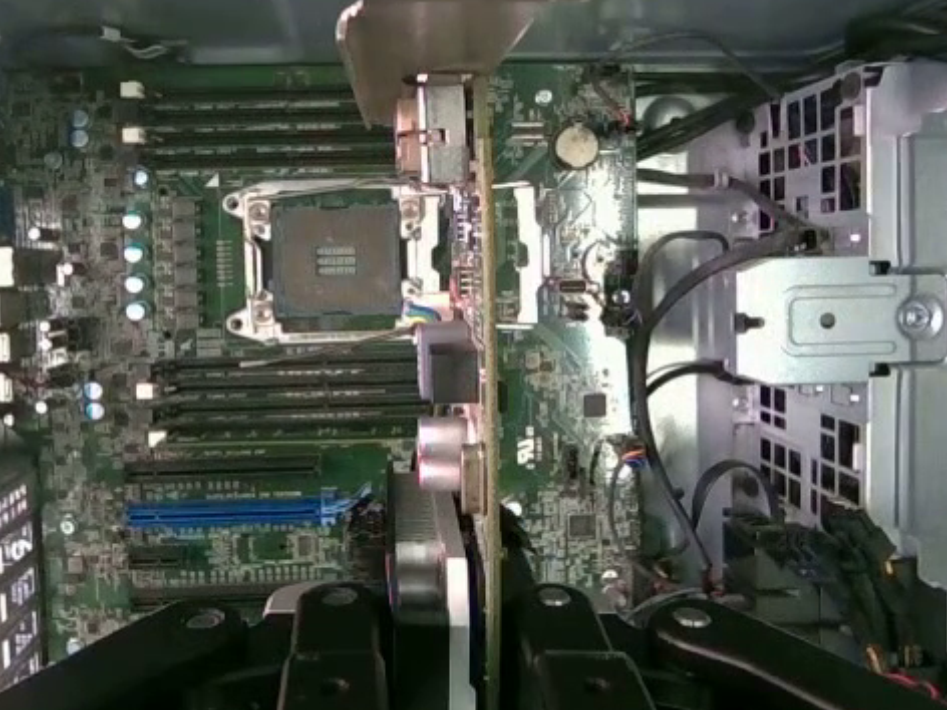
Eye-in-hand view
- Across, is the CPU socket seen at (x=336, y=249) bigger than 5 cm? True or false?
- true
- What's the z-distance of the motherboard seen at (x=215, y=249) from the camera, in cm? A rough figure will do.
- 36 cm, roughly.
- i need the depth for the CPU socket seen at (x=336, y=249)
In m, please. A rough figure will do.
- Roughly 0.36 m.
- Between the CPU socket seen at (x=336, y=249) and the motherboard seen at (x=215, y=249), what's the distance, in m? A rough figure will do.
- Roughly 0.06 m in a straight line.
